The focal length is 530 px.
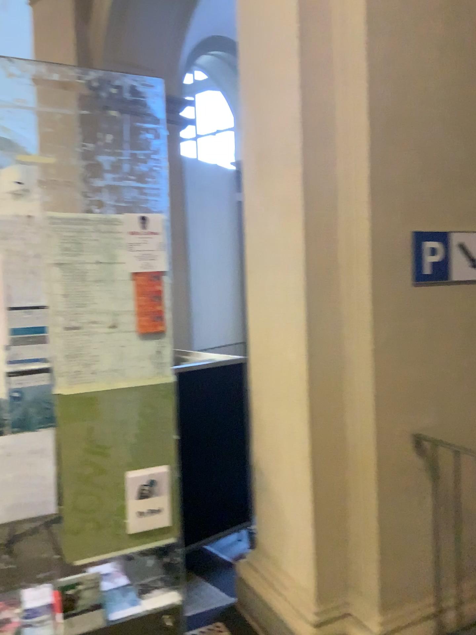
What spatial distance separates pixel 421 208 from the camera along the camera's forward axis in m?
2.16

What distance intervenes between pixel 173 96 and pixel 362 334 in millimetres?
3119

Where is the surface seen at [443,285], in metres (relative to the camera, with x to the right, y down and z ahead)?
(0.87, -0.11, 2.22)

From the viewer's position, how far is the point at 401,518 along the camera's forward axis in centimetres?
215

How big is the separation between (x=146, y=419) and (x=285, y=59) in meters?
1.58

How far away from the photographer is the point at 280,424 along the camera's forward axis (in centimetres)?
243

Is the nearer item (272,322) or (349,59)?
(349,59)

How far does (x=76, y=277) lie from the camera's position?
73.0 inches

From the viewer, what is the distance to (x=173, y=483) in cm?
200

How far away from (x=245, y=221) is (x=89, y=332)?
3.02 ft

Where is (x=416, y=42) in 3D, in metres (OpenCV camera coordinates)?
(0.73, -1.08, 2.13)

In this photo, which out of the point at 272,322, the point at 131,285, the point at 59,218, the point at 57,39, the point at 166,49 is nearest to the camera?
the point at 59,218

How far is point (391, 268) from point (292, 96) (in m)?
0.83

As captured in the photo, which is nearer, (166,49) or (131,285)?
(131,285)

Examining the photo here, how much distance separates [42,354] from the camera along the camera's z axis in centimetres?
181

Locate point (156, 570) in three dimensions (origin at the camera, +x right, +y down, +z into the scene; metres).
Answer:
(-0.34, 1.09, 2.22)

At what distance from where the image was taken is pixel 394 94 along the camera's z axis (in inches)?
82.2

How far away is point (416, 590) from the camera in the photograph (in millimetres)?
2195

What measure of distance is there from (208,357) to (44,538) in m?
1.65

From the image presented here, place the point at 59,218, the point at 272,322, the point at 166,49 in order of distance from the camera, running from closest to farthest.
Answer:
the point at 59,218
the point at 272,322
the point at 166,49

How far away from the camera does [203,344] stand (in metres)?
4.03

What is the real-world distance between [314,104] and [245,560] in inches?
88.0

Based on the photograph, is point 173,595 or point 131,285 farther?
point 173,595
